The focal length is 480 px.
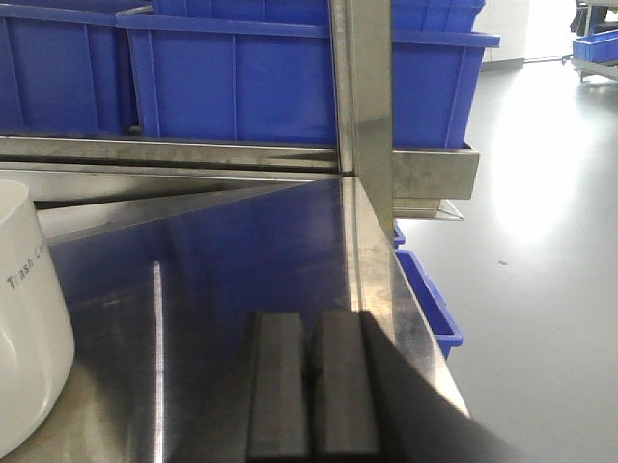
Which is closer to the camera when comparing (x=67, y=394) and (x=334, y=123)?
(x=67, y=394)

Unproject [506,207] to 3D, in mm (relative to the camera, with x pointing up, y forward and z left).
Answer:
(35, 1908, -777)

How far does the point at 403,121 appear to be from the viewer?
61.8 centimetres

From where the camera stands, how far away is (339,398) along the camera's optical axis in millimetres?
86

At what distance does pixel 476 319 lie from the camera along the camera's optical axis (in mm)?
1335

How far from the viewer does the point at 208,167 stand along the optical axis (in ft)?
1.933

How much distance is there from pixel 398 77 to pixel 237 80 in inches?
7.89

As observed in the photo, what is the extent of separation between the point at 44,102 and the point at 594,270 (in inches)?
59.98

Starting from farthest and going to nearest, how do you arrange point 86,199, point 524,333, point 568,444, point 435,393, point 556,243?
point 556,243, point 524,333, point 568,444, point 86,199, point 435,393

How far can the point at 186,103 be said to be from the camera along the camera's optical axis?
1.981 ft

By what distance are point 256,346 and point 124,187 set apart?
52.4cm

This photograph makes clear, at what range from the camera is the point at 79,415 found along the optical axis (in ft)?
0.812

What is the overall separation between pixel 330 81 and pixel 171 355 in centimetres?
40.9

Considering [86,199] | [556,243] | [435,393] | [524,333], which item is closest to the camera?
[435,393]

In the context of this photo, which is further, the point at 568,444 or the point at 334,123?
the point at 568,444

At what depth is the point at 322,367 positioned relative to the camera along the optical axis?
94 mm

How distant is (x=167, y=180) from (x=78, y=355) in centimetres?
31.1

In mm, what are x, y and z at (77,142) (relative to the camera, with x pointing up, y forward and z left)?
(89, 572, 278)

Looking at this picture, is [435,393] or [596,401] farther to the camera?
[596,401]

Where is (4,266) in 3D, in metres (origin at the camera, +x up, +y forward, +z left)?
(-0.022, 0.212, 0.135)

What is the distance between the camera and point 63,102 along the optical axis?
65.0 centimetres

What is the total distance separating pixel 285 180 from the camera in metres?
0.578

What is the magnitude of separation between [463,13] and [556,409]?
0.904 m
